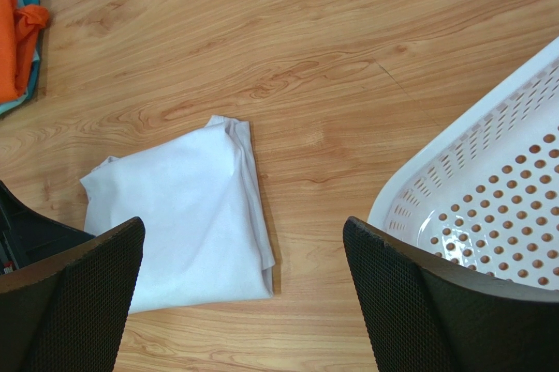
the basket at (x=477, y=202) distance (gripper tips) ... 9 inches.
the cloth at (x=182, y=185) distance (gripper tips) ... 10 inches.
